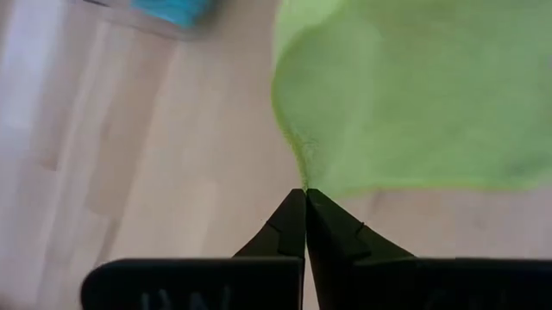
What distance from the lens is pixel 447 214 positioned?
24.2cm

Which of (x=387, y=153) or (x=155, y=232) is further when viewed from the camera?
(x=155, y=232)

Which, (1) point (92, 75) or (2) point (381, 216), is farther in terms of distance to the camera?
(1) point (92, 75)

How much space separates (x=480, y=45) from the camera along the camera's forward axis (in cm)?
23.0

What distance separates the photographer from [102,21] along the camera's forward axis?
0.979 feet

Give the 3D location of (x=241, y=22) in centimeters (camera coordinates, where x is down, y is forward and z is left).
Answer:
(-13.2, 27.1, 3.6)

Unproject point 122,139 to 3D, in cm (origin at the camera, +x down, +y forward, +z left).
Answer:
(-2.0, 29.7, 16.7)

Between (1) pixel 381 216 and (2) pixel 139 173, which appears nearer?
(1) pixel 381 216

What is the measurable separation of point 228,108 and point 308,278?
0.594ft

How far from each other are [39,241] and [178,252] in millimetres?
176

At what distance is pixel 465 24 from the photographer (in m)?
0.232

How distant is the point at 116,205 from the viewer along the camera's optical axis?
11.81 inches

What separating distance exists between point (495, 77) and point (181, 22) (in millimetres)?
276

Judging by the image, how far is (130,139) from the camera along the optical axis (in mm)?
295

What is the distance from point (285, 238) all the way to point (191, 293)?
0.034 m

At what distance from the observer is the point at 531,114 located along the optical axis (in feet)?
0.742

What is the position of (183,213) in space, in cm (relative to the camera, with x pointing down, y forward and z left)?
(5.8, 28.6, 9.8)

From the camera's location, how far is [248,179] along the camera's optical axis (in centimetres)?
27.3

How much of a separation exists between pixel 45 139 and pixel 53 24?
0.130 meters

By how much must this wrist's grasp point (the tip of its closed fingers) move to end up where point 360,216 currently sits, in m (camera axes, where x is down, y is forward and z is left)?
(0.035, 0.145, -0.065)

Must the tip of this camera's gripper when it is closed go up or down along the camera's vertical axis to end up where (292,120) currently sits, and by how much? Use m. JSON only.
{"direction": "up", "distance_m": 0.053}

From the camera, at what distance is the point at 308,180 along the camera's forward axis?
10.12 inches

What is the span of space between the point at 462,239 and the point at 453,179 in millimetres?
54

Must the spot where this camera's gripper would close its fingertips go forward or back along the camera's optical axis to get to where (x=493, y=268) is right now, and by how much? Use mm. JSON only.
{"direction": "back", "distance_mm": 75}

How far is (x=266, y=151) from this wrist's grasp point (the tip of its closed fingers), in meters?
0.163
